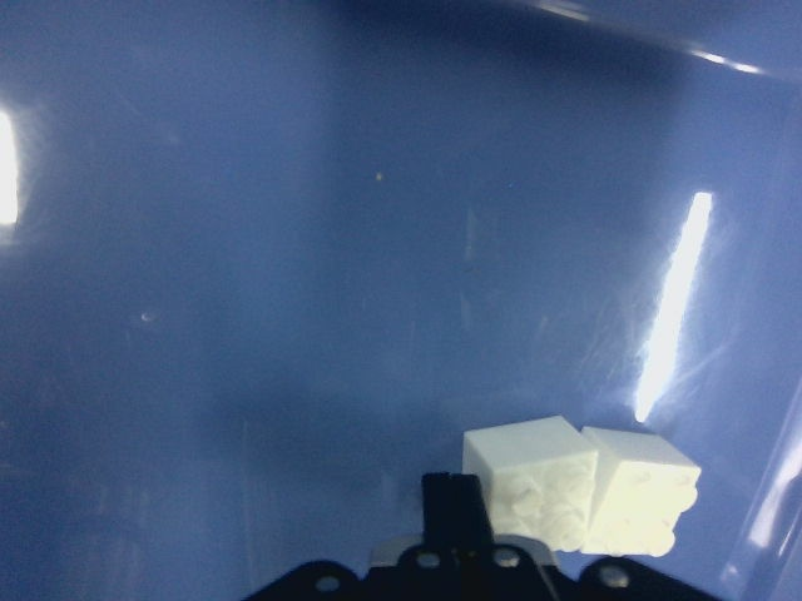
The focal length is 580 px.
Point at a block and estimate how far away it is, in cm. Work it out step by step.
Location: (533, 466)
Edges: (478, 475), (592, 486)
Apparent size = √((592 − 478)² + (486 − 475)²) = 115 px
Real size ≈ 3.2 cm
Distance from the camera = focal length × real size / apparent size = 580 × 3.2 / 115 = 16.1 cm
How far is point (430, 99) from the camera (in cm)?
13.2
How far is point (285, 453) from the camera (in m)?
0.150
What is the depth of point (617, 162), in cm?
15.2
